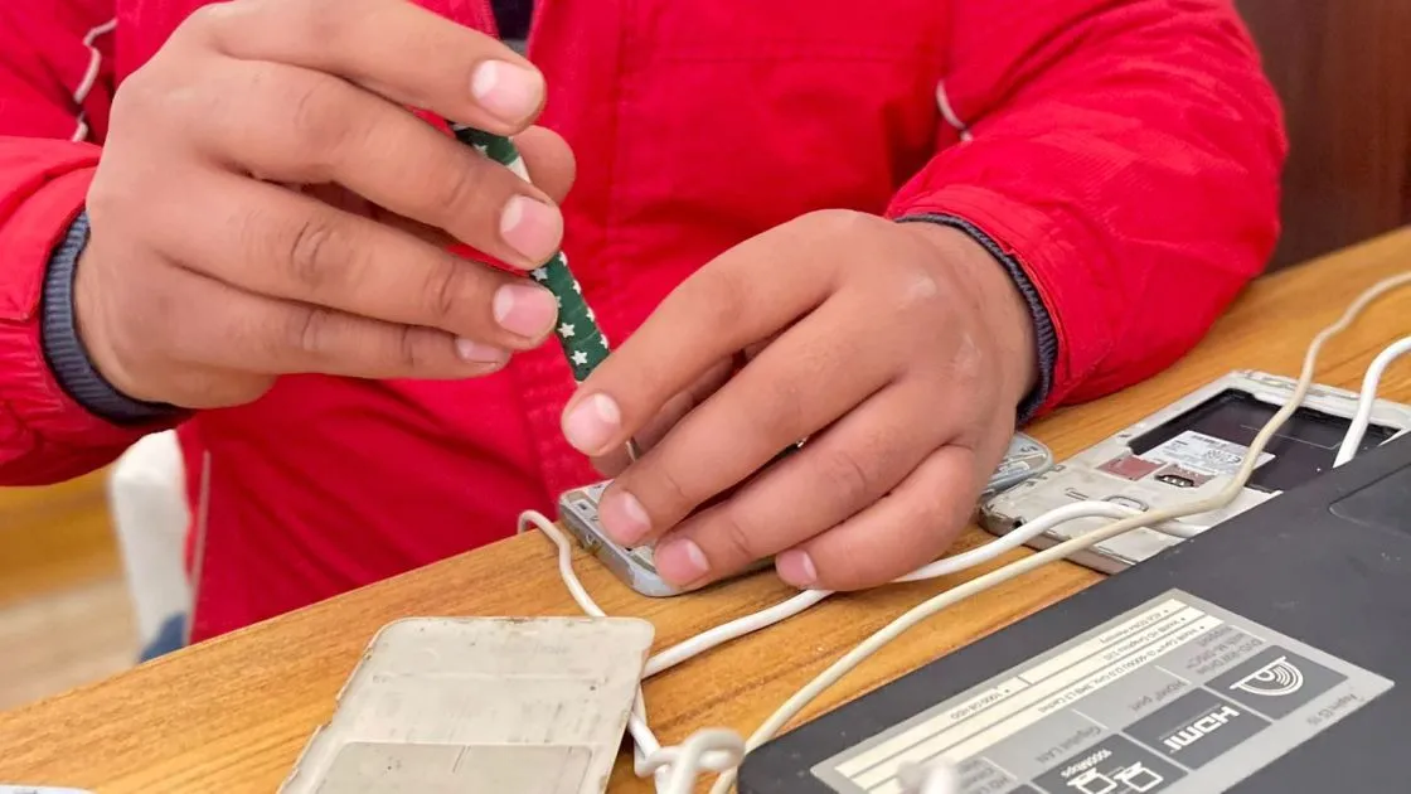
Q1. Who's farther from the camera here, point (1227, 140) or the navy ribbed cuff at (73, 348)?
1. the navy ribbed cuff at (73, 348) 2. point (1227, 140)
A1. 2.

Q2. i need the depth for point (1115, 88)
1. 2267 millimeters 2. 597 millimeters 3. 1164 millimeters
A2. 2.

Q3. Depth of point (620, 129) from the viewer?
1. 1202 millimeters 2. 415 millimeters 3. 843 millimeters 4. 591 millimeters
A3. 4.

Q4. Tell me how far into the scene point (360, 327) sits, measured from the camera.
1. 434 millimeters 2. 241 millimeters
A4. 1.

